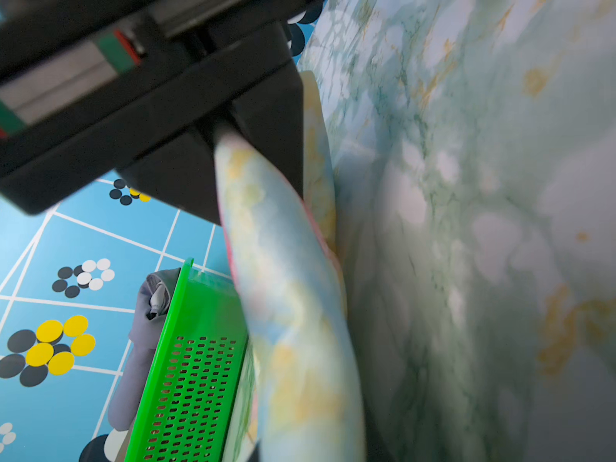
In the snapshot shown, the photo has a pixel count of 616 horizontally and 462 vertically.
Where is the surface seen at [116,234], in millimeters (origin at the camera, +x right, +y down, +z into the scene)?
(-387, 5, 538)

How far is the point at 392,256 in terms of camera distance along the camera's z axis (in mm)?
127

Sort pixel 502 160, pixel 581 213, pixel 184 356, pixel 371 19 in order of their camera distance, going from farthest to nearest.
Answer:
1. pixel 184 356
2. pixel 371 19
3. pixel 502 160
4. pixel 581 213

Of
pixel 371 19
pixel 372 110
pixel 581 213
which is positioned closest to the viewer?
pixel 581 213

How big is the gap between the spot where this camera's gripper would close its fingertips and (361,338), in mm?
45

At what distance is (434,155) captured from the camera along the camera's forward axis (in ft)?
0.38

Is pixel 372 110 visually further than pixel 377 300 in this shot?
Yes

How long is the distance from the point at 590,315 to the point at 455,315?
0.04 meters

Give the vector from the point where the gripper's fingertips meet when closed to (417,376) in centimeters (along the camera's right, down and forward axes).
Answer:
(3.9, 0.7, 0.3)

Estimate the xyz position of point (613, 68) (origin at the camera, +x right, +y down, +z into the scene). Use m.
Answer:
(0.079, -0.039, 0.062)

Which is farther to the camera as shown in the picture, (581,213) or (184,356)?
(184,356)

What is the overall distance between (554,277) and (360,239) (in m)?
0.10

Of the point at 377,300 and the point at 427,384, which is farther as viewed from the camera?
the point at 377,300

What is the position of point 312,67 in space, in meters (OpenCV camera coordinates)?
(0.007, -0.216, 0.352)

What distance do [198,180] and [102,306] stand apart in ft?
1.92

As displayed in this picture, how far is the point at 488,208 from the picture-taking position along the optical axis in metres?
0.09

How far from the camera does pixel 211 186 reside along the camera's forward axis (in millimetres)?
73

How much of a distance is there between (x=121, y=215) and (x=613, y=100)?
67.0cm

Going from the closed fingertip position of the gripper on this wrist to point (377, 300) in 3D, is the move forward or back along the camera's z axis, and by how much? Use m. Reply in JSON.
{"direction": "forward", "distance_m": 0.033}

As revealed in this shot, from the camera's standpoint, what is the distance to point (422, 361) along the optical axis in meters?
0.10

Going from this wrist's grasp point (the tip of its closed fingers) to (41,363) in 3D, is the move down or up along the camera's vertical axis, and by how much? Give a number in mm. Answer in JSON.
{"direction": "down", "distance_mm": 163}

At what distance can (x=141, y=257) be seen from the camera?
0.55 meters

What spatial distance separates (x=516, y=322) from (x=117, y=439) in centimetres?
65.5

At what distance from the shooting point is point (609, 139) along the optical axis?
0.199 feet

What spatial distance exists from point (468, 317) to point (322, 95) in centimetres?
26.3

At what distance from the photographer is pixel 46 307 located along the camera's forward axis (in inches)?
18.73

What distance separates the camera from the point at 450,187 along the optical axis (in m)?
0.10
